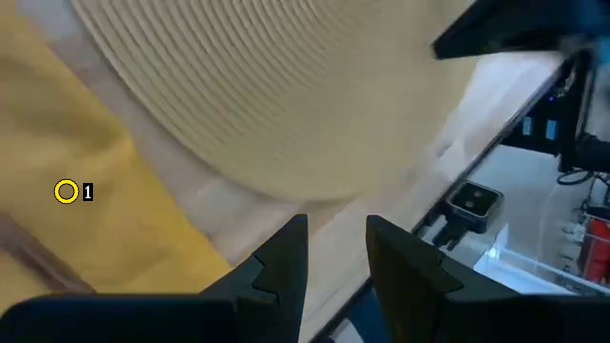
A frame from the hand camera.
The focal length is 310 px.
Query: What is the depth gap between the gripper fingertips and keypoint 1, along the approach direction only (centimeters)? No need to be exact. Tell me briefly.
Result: I'd say 3 cm.
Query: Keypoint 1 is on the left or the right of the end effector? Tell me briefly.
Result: Left for keypoint 1.
